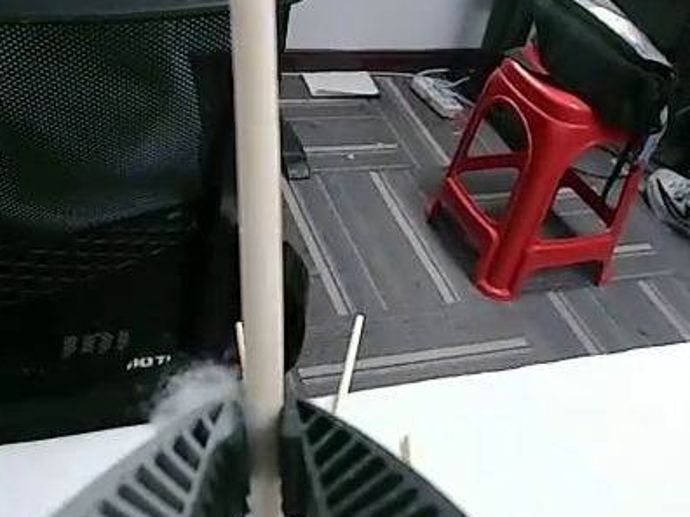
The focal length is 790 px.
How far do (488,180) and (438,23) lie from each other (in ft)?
2.005

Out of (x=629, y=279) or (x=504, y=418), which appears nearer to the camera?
(x=504, y=418)

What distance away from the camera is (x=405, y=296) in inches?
56.49

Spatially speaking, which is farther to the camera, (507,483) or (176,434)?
(507,483)

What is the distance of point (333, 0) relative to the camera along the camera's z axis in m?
1.971

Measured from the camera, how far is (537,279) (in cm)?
154.7

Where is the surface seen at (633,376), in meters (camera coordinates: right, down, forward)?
(0.161, 0.066, 0.460)

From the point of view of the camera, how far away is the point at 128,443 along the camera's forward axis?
0.396 meters

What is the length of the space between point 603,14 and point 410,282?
0.563 meters

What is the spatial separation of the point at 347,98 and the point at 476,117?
0.440m

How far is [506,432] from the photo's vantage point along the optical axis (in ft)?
1.356

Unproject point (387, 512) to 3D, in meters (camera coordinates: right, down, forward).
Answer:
(0.005, 0.032, 0.100)

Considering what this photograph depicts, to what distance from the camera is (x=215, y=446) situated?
0.362 ft

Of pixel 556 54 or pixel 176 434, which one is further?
pixel 556 54

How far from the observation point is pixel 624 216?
1497 mm

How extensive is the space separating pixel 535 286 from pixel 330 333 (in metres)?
0.440

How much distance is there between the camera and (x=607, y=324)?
1.499m
